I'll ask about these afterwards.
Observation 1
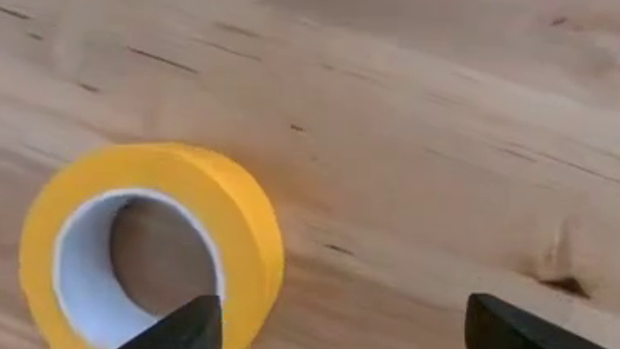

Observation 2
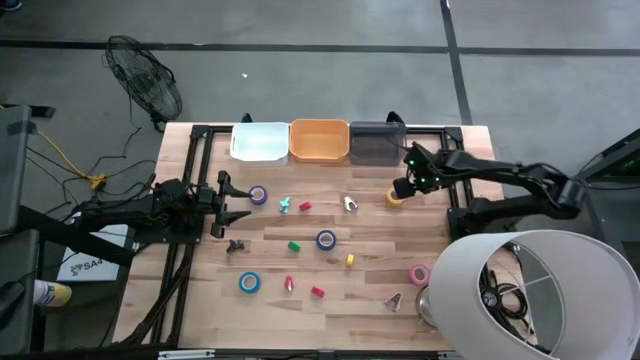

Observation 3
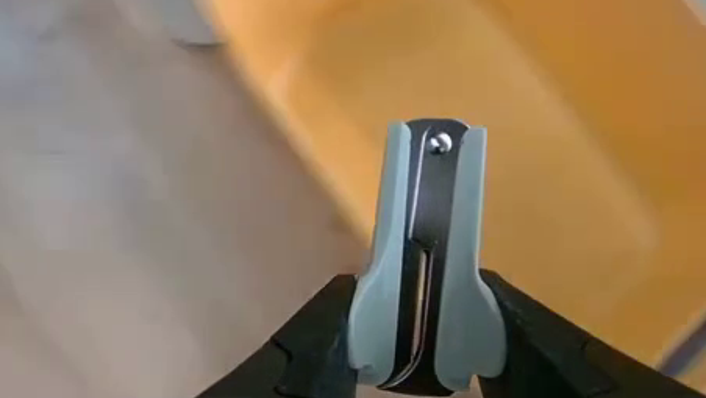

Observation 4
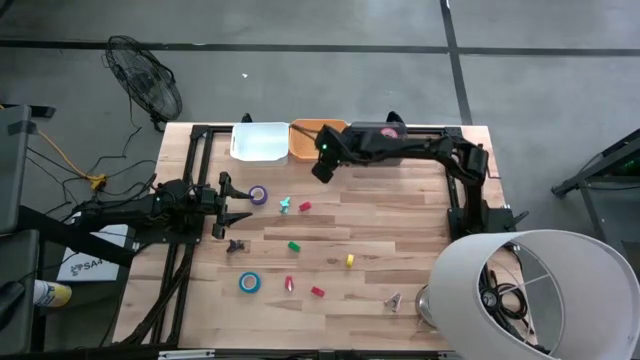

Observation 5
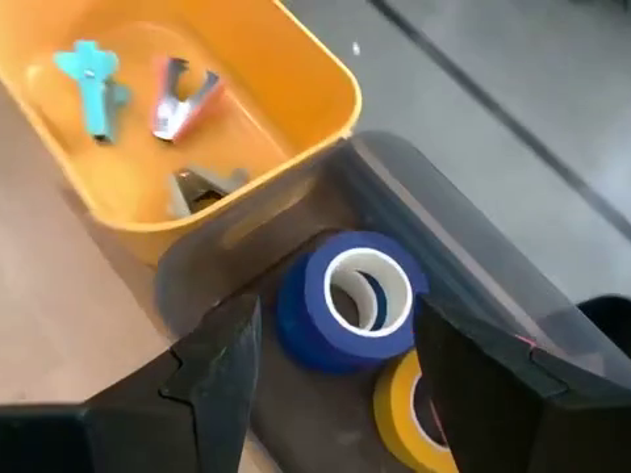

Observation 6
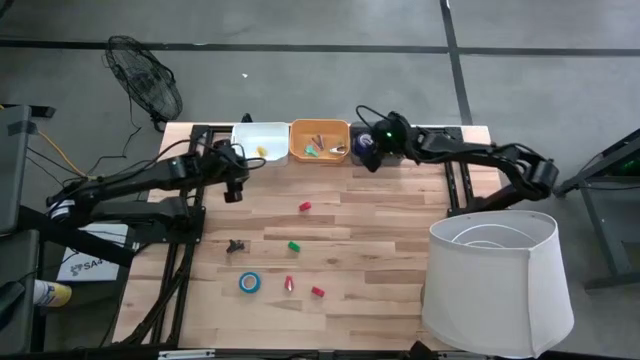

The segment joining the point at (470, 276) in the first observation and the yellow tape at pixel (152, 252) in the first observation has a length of 87 mm.
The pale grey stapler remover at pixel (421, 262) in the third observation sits 102 mm from the camera.
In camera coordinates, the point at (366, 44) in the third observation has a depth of 238 mm.
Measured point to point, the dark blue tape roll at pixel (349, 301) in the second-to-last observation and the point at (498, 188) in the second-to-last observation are 1296 mm apart.
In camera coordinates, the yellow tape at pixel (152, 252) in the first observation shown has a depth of 150 mm.
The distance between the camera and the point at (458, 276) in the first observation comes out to 139 mm.
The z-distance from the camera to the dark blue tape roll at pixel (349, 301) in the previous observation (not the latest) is 247 mm.
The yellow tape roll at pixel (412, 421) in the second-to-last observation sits 197 mm from the camera.
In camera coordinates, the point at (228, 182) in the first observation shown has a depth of 127 mm.
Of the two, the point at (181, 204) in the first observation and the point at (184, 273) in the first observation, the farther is the point at (184, 273) in the first observation.
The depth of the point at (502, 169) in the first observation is 136 mm.
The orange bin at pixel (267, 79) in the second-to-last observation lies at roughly 270 mm from the camera.
